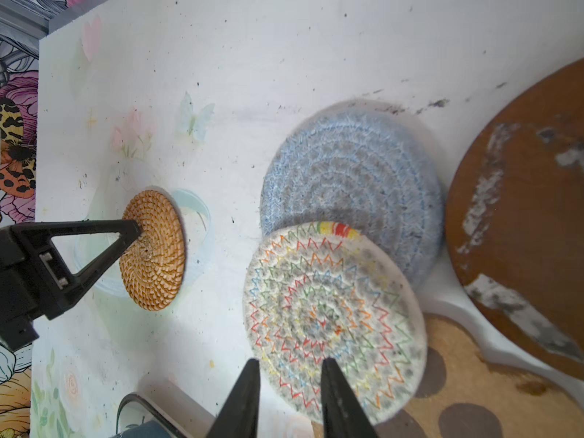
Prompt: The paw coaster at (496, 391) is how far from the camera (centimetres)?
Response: 10.0 cm

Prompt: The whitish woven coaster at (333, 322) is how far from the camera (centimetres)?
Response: 13.0 cm

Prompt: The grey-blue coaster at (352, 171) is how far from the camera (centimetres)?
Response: 13.7 cm

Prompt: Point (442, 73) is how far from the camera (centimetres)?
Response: 11.9 cm

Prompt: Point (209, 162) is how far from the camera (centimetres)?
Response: 19.7 cm

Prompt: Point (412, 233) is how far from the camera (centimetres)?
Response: 11.9 cm

